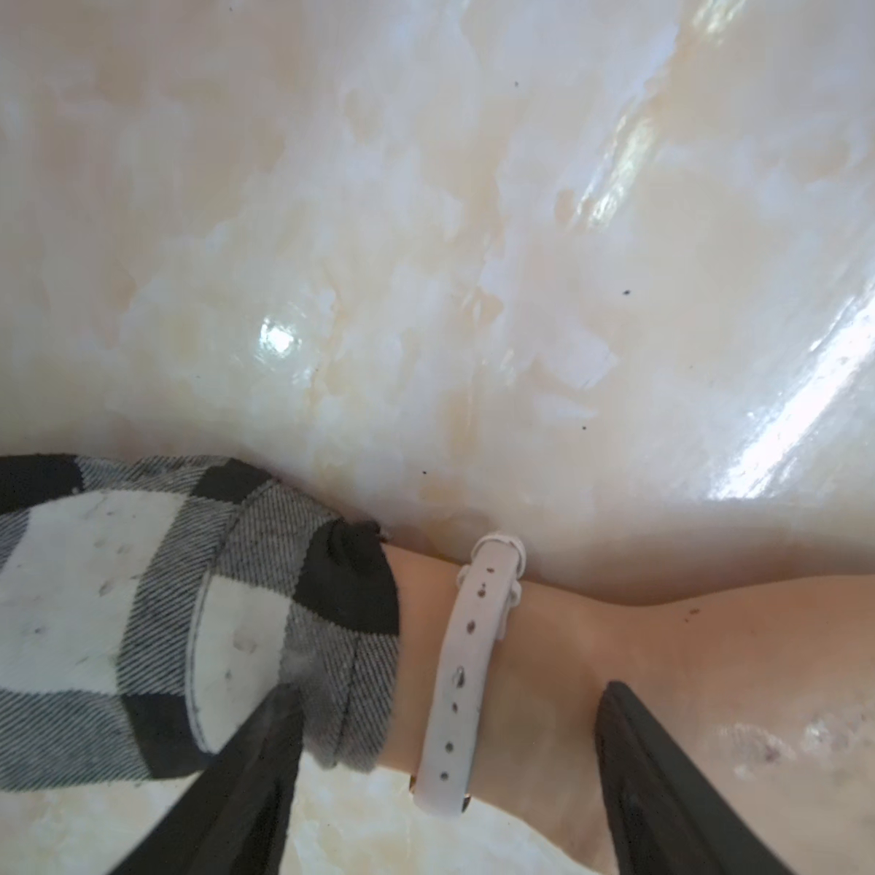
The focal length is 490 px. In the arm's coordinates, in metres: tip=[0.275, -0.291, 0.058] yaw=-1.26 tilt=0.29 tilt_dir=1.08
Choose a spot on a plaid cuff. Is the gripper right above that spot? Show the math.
Plaid cuff: pixel (32, 621)
Going straight down, the gripper lands at: (459, 699)
Offset right in the picture: about -0.091 m
Offset up in the picture: about 0.009 m
Picture right, in the arm's axes = (cos(yaw), sin(yaw)) = (cos(-1.26), sin(-1.26)) = (0.306, -0.952)
Picture up, in the arm's axes = (-sin(yaw), cos(yaw)) = (0.952, 0.306)
Move = offset right * picture right + offset up * picture up = -0.091 * (0.306, -0.952) + 0.009 * (0.952, 0.306) = (-0.019, 0.089) m
Goal = tip + move = (0.275, -0.291) + (-0.019, 0.089) = (0.256, -0.202) m
Distance to move = sqrt((-0.019)^2 + 0.089^2) = 0.091 m
Lined up (within 0.02 m)? 0.091 >= 0.02, so no
